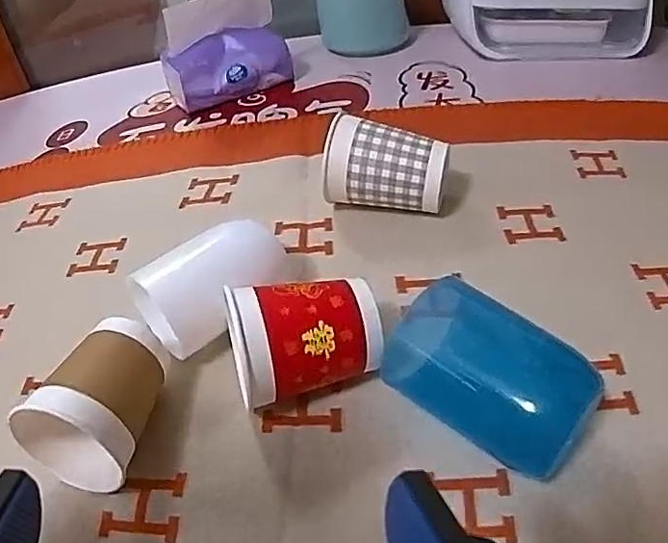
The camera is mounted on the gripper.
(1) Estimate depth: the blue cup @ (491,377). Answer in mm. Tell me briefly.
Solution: 270 millimetres or so.
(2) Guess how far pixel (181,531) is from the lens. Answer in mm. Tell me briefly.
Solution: 273 millimetres or so.
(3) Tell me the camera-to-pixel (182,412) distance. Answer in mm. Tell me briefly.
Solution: Its depth is about 331 millimetres.
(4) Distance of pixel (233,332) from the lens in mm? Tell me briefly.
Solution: It's roughly 302 millimetres from the lens.
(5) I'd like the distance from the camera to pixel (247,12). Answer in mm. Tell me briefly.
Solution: Maybe 622 millimetres.
